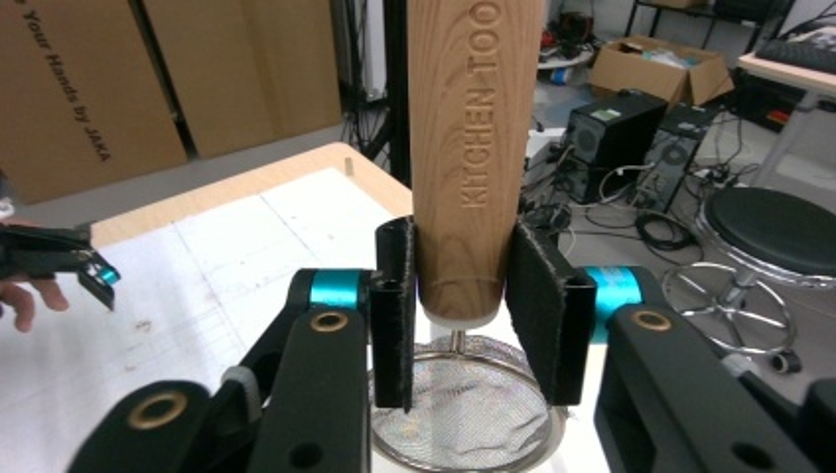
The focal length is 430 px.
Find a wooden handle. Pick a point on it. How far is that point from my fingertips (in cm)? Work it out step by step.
Where the fingertips would meet: pixel (451, 261), depth ≈ 11.2 cm
Wooden handle: pixel (474, 36), depth ≈ 7.4 cm
Ahead = object depth - fingertip depth = 7.4 - 11.2 = -3.8 cm
Right of the fingertips ≈ 0.1 cm
Down from the fingertips ≈ -4.1 cm
Straight-line distance = sqrt(ahead^2 + right^2 + down^2) = sqrt((-3.8)^2 + 0.1^2 + (-4.1)^2) = 5.6 cm
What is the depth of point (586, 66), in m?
3.113
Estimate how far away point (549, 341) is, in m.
0.078
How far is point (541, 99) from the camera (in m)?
2.734
